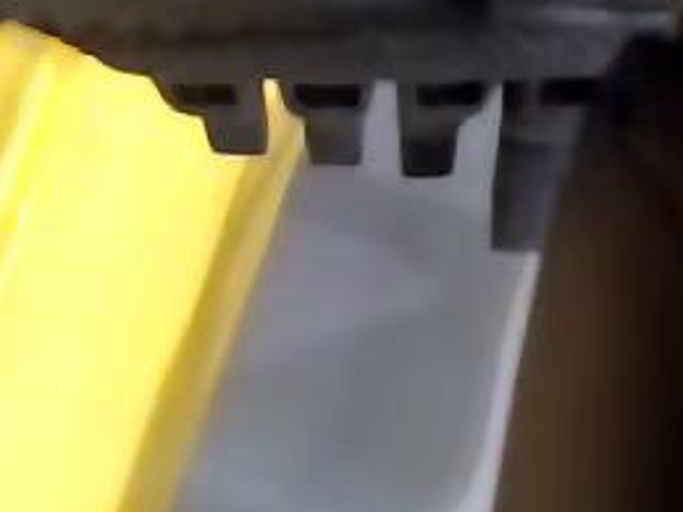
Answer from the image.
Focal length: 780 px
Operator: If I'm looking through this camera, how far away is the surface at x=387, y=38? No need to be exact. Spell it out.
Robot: Seven centimetres
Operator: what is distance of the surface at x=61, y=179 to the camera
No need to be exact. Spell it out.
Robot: Twenty-three centimetres
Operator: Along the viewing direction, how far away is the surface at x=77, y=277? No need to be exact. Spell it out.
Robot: Twenty-seven centimetres
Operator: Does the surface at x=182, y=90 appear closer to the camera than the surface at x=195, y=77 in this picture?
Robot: Nope
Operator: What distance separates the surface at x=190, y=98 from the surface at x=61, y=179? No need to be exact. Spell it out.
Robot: Thirteen centimetres
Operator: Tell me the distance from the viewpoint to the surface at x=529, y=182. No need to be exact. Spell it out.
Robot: Eleven centimetres
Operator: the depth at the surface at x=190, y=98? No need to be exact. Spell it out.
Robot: Eleven centimetres
